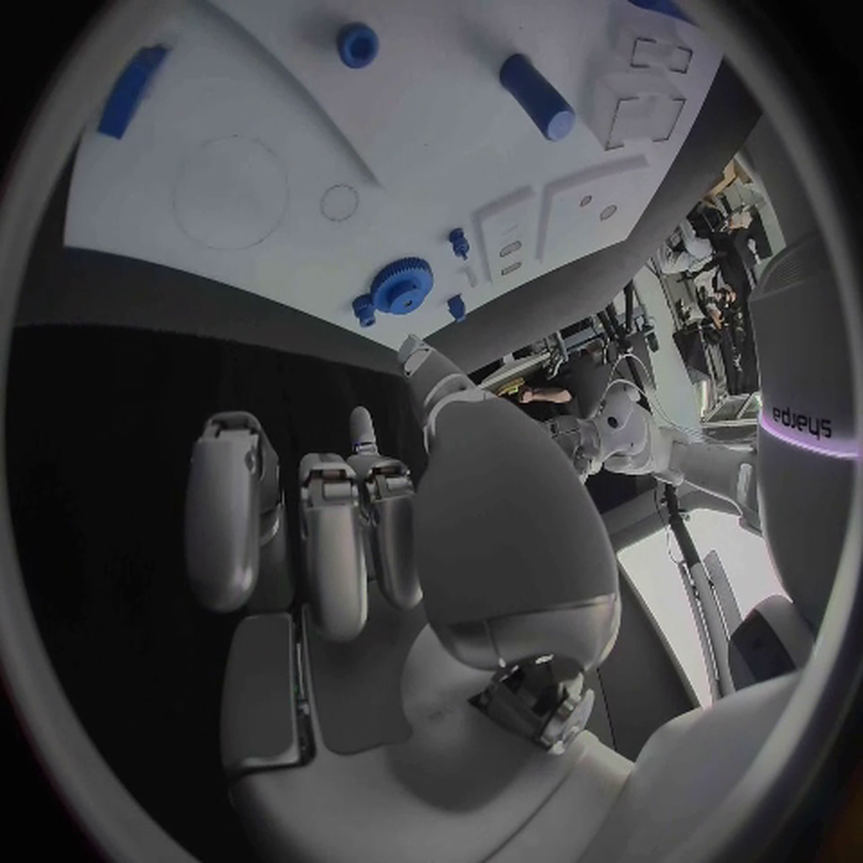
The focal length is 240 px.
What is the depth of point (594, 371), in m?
1.38
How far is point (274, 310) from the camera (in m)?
0.17
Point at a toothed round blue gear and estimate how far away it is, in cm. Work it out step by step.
Position in the image: (403, 286)
Endpoints: (401, 259), (401, 313)
Size in pixels = 313 − 259 = 54 px
Physical size ≈ 4.4 cm
Distance = focal length × physical size / size in pixels = 240 × 4.4 / 54 = 19.6 cm
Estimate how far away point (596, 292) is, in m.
0.44
